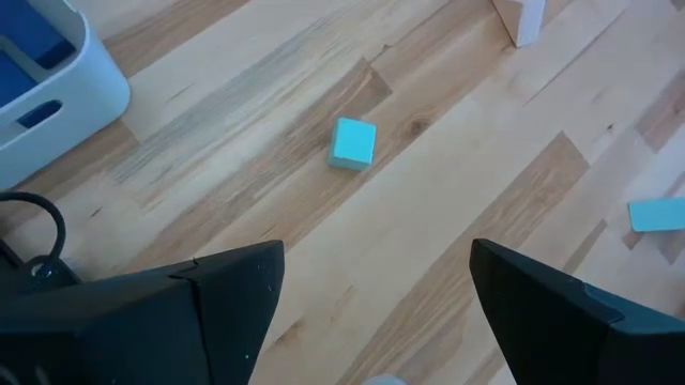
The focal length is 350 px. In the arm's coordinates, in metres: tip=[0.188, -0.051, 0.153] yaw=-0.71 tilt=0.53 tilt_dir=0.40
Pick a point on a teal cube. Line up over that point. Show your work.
Teal cube: at (353, 144)
Spot straight below the gripper: (306, 246)
Gap right in the picture: about 0.030 m
Gap up in the picture: about 0.075 m
Picture right, in the arm's axes = (cos(yaw), sin(yaw)) = (cos(-0.71), sin(-0.71)) = (0.758, -0.652)
Picture up, in the arm's axes = (-sin(yaw), cos(yaw)) = (0.652, 0.758)
Move = gap right * picture right + gap up * picture up = 0.030 * (0.758, -0.652) + 0.075 * (0.652, 0.758) = (0.072, 0.037) m
Target = tip + move = (0.188, -0.051) + (0.072, 0.037) = (0.260, -0.014) m
Distance to move = sqrt(0.072^2 + 0.037^2) = 0.081 m
Lined up to begin with (within 0.02 m)? 0.081 >= 0.02, so no
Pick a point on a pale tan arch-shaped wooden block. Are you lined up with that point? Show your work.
Pale tan arch-shaped wooden block: at (527, 21)
Spot straight below the gripper: (306, 246)
Gap right in the picture: about 0.202 m
Gap up in the picture: about 0.208 m
Picture right, in the arm's axes = (cos(yaw), sin(yaw)) = (cos(-0.71), sin(-0.71)) = (0.758, -0.652)
Picture up, in the arm's axes = (-sin(yaw), cos(yaw)) = (0.652, 0.758)
Move = gap right * picture right + gap up * picture up = 0.202 * (0.758, -0.652) + 0.208 * (0.652, 0.758) = (0.289, 0.026) m
Target = tip + move = (0.188, -0.051) + (0.289, 0.026) = (0.477, -0.025) m
Distance to move = sqrt(0.289^2 + 0.026^2) = 0.290 m
Lined up (within 0.02 m)? 0.290 >= 0.02, so no
